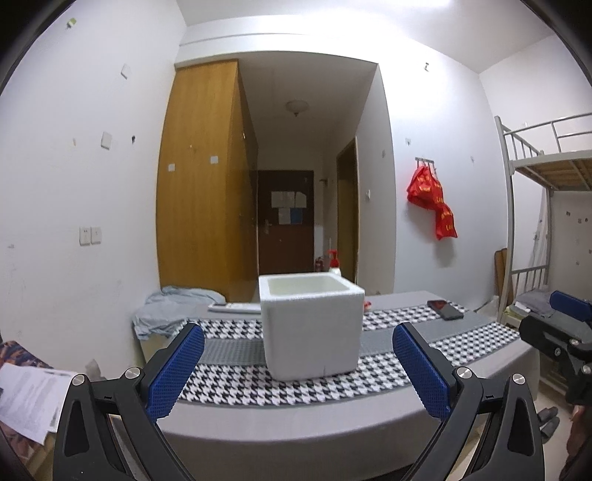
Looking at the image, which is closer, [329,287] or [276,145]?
[329,287]

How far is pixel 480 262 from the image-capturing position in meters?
1.72

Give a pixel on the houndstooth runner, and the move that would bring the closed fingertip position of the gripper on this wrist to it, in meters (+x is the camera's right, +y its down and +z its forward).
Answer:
(462, 344), offset (0.401, 0.176, 0.288)

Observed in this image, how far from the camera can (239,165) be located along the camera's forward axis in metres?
2.05

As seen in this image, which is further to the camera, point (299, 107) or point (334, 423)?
point (299, 107)

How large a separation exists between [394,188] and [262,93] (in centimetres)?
184.7

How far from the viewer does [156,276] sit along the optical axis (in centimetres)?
154.0

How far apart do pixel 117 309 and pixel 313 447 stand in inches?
52.07

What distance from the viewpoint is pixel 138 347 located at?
1163 millimetres

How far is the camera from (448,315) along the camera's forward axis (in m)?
0.57

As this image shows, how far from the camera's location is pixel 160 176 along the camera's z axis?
148.2 cm

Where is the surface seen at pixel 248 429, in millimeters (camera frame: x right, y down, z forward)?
(-68, 239, 246)

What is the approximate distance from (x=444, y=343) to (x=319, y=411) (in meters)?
0.36

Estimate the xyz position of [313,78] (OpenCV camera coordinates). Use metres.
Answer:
(0.165, -1.840, 1.806)

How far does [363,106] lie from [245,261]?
2.19m

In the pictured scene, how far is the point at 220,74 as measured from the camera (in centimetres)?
139.8

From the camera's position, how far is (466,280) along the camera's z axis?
5.644 ft

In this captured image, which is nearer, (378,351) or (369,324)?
(378,351)

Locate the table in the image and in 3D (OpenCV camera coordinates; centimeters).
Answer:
(370, 403), at (11.5, 23.1, 29.4)
